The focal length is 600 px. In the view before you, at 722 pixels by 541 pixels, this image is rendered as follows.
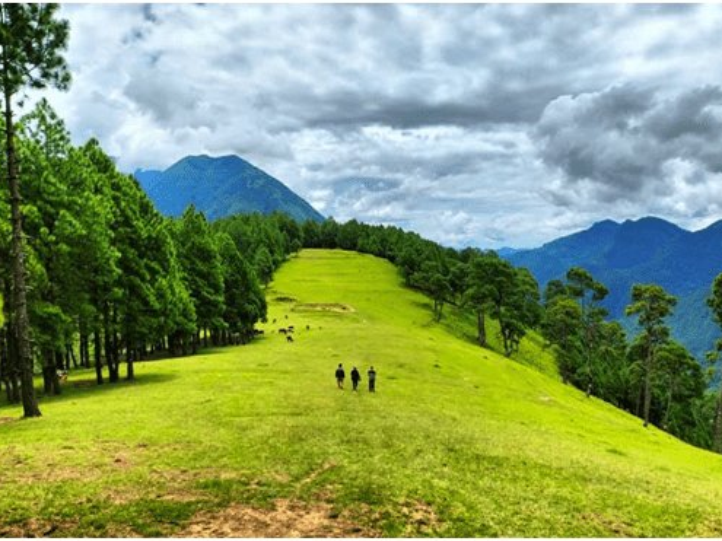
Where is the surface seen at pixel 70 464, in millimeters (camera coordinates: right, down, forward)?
(-11580, 7738, 23881)

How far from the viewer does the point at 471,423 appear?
41517 millimetres

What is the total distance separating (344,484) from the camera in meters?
23.4

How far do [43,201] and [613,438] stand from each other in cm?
4846

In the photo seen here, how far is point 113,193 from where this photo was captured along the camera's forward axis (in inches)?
2139

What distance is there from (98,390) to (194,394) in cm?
1006

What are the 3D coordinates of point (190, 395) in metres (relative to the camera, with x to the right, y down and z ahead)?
(-12.43, 9.13, 43.64)

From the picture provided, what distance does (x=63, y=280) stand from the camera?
149ft

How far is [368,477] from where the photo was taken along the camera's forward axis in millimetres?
24517

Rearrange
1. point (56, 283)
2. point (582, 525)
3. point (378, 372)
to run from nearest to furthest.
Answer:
point (582, 525), point (56, 283), point (378, 372)

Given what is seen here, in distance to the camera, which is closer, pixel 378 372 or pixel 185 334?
pixel 378 372

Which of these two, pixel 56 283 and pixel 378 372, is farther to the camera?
pixel 378 372

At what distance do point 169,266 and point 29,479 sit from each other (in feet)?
127

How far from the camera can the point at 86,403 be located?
4082cm

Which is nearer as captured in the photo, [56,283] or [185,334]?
[56,283]

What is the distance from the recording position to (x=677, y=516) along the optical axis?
2351cm

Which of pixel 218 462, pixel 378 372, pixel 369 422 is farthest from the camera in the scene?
pixel 378 372

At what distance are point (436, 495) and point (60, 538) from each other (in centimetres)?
1297

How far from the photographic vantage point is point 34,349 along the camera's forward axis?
44941mm

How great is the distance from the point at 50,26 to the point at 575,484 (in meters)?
36.2

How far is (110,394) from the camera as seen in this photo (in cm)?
4529

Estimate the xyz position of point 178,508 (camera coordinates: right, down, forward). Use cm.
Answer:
(-597, 778, 1962)

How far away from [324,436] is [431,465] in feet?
21.9
